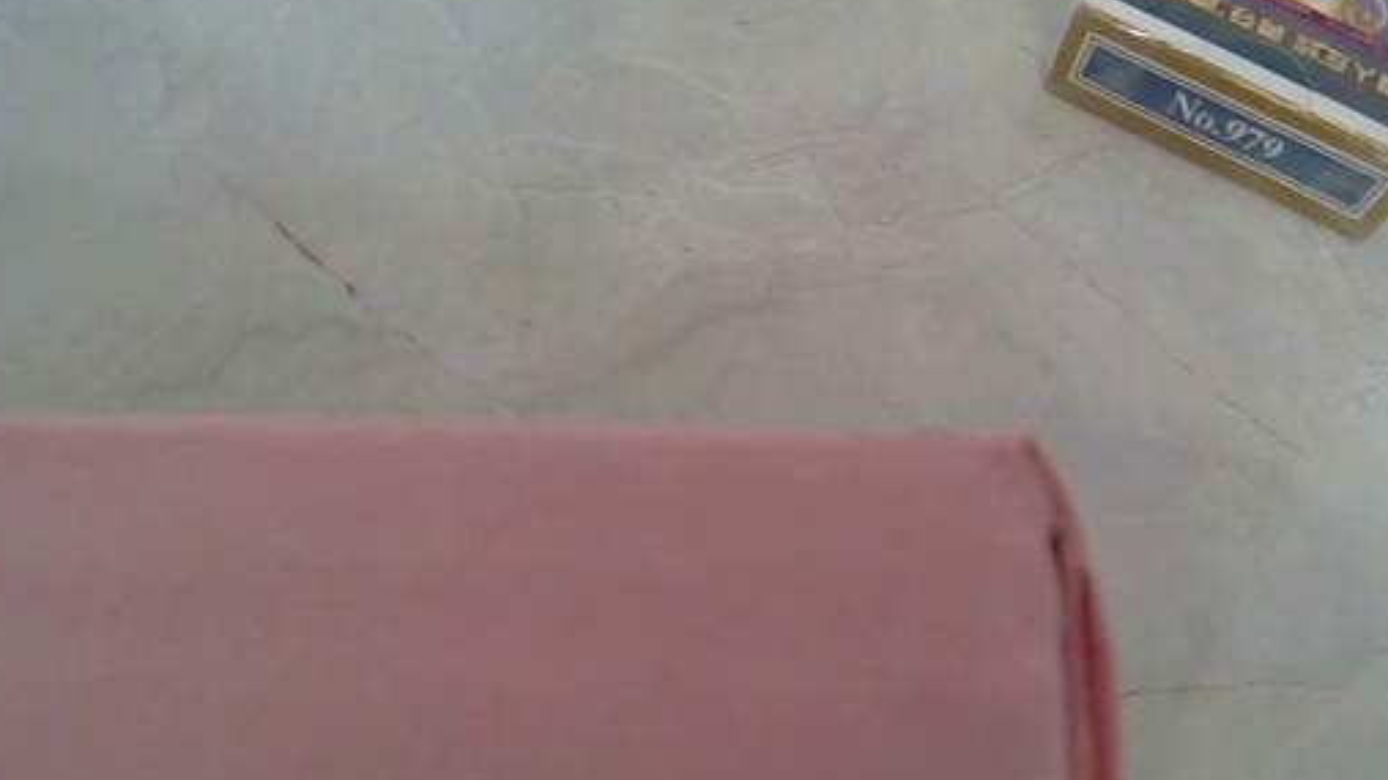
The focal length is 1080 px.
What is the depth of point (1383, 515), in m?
0.154
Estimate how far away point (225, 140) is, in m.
0.158
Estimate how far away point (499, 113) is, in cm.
16.5
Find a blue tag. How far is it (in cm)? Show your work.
Pixel: (1121, 78)
Edge pixels: (1080, 57), (1376, 200)
Span in the image = sqrt((1376 - 1080)**2 + (200 - 57)**2) = 329 px
Real span ~ 5.1 cm
Distance from the camera = focal length * real span / span in the image = 1080 * 5.1 / 329 = 16.7 cm
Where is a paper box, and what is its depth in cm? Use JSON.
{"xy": [1279, 17], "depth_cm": 16.6}
